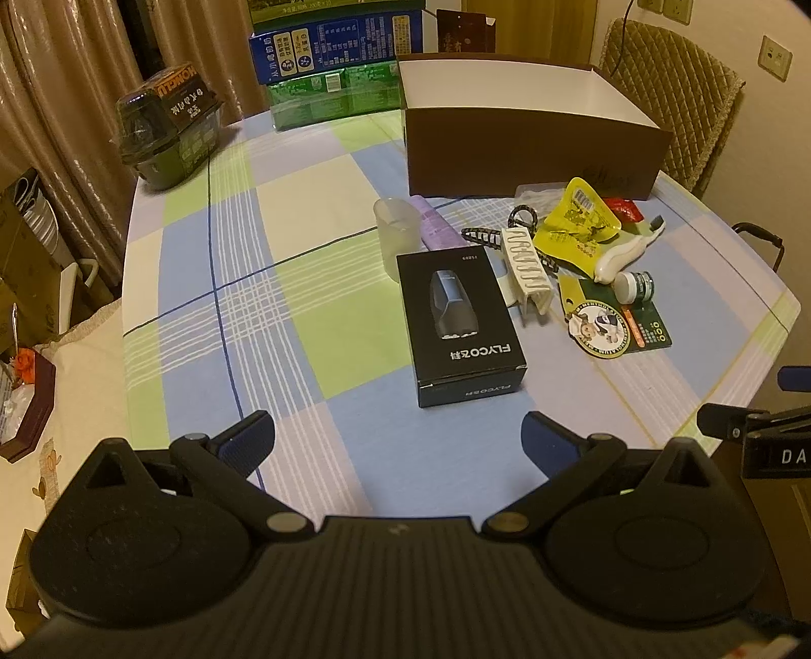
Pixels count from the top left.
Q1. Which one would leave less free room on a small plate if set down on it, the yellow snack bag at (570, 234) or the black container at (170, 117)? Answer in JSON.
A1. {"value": "the black container"}

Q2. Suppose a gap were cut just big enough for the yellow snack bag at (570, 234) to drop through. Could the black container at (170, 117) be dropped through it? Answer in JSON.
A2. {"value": "no"}

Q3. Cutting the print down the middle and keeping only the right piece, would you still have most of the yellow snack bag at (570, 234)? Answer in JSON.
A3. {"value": "yes"}

